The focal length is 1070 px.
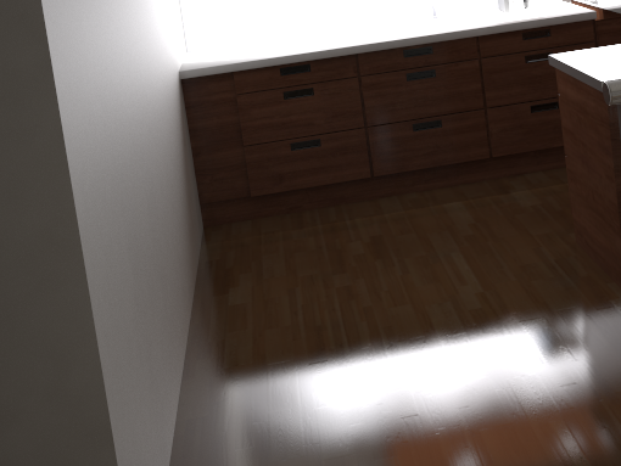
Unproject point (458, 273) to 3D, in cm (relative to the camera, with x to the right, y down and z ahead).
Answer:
(59, 16, 433)

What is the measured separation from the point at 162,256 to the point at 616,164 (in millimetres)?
1589

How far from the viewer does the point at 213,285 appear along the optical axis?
4663 millimetres

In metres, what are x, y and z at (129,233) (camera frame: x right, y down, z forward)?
(-0.49, -0.01, 3.04)

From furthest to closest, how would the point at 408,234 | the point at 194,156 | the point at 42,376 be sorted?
1. the point at 194,156
2. the point at 408,234
3. the point at 42,376

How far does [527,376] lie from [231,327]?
124 cm

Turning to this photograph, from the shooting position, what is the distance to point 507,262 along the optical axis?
436 cm

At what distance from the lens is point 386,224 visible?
5.07 m

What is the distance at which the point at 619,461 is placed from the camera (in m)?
2.88

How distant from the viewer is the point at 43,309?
2.39 m

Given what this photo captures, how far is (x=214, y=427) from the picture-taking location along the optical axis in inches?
136

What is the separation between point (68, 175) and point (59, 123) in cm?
11

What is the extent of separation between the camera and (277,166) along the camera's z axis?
5.37 metres

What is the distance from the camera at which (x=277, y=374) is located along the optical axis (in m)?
3.74

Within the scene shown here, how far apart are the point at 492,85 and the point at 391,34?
23.0 inches

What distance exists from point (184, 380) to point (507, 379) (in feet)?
3.61

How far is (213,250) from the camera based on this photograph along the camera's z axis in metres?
5.11

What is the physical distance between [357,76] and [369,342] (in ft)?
5.95

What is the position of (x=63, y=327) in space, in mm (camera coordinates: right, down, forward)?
(-511, 187, 2400)

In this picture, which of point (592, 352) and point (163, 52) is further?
point (163, 52)

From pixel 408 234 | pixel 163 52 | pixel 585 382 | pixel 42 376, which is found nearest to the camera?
pixel 42 376

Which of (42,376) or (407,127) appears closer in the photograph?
(42,376)

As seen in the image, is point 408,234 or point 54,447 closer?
point 54,447
